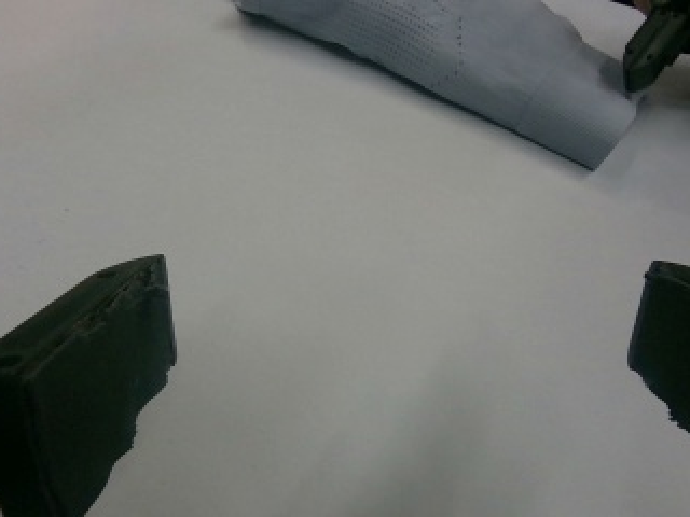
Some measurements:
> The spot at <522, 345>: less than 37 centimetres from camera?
Yes.
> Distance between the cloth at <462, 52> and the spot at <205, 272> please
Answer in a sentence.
The real-world distance between the cloth at <462, 52> and the spot at <205, 272> is approximately 20.7 centimetres.
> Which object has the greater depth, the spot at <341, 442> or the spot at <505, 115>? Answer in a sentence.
Of the two, the spot at <341, 442> and the spot at <505, 115>, the farther is the spot at <505, 115>.
